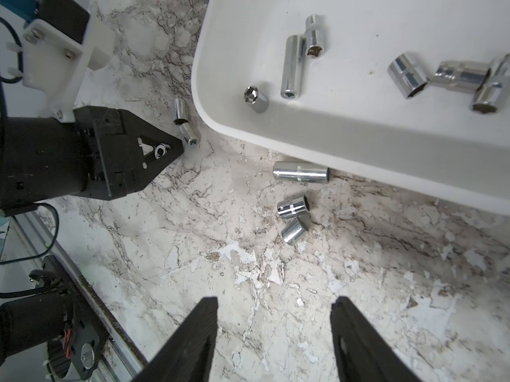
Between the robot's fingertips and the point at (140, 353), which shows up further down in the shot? The point at (140, 353).
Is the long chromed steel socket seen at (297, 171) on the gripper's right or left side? right
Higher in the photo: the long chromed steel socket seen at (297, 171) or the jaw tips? The long chromed steel socket seen at (297, 171).
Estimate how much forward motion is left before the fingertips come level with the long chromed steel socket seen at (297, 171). 10.7 cm forward.
